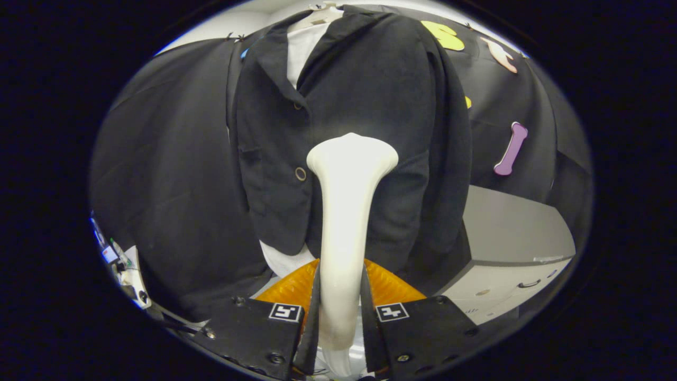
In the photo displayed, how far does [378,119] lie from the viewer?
0.631 ft

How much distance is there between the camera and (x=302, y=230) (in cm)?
27.9

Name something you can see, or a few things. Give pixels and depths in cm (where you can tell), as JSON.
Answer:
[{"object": "white hanger", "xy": [317, 15]}, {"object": "black jacket", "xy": [365, 106], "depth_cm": 18.9}, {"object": "garment steamer", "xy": [346, 211], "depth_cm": 13.4}, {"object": "white shirt", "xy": [302, 47]}, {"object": "grey cabinet", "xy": [508, 233]}]

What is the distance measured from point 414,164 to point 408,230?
10.8 cm

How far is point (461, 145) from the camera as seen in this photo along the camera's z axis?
18.5cm

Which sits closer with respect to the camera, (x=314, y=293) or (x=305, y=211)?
(x=314, y=293)

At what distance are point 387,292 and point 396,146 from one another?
0.583 feet

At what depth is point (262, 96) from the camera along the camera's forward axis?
0.744 ft

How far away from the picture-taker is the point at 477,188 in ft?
1.197

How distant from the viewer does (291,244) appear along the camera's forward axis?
0.295 meters

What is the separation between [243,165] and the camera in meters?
0.298

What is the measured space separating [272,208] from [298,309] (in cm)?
25.5

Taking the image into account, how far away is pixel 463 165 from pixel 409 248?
170 mm

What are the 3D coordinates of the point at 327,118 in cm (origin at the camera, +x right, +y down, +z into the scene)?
(-2.1, -11.6, 21.0)

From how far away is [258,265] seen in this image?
111.6 centimetres

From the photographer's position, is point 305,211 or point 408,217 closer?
point 408,217

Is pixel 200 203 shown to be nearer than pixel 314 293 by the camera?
No

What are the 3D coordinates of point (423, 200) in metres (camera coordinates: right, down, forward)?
(0.134, 0.014, 0.262)
